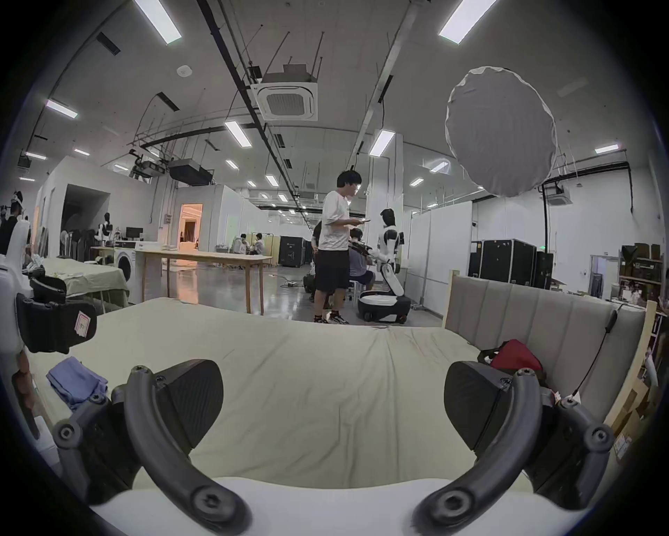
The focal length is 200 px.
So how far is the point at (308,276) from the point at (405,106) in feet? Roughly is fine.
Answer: 16 ft.
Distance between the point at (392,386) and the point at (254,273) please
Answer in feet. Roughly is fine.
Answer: 20 ft.
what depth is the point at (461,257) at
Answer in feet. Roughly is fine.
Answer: 8 ft.
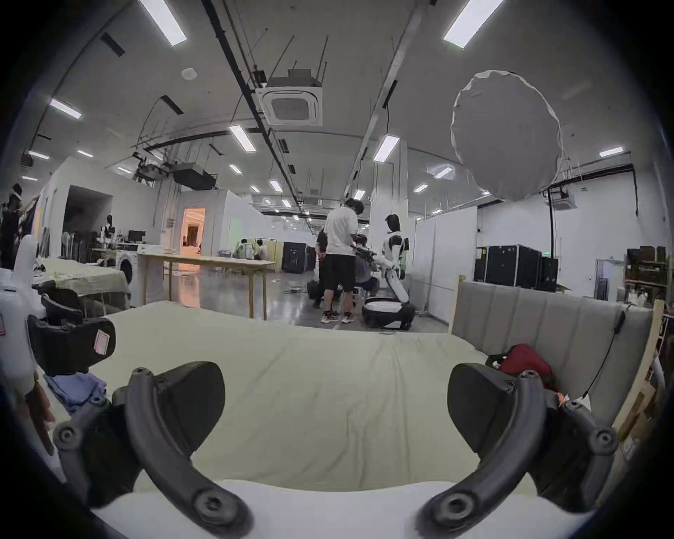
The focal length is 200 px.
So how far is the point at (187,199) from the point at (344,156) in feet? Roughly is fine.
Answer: 21 ft.
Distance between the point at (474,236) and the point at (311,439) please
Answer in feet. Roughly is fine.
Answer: 9 ft.
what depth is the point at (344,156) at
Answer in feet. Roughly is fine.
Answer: 22 ft.
